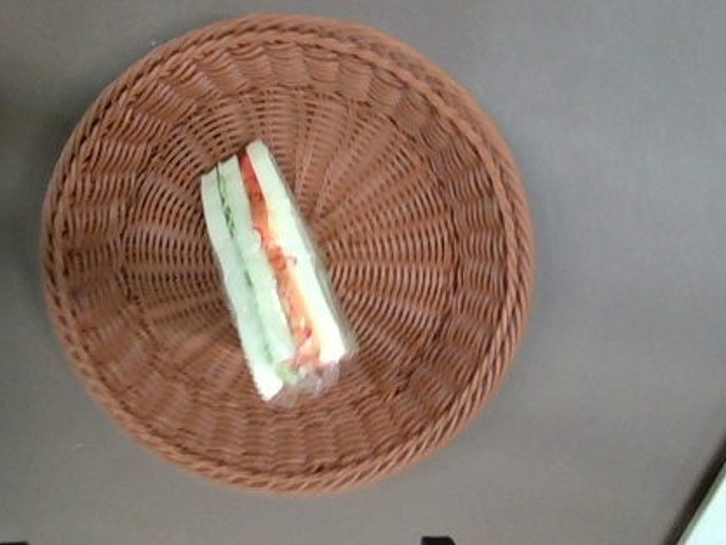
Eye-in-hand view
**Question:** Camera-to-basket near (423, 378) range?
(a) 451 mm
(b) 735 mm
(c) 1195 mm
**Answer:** a

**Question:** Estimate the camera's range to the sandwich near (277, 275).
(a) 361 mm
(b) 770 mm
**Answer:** a

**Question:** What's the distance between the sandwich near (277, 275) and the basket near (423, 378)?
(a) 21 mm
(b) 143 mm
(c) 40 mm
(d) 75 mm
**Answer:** b

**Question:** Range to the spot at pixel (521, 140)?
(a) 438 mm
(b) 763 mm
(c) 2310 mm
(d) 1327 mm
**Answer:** a

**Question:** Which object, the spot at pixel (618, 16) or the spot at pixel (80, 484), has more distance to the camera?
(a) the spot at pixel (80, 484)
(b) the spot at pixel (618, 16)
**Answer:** a

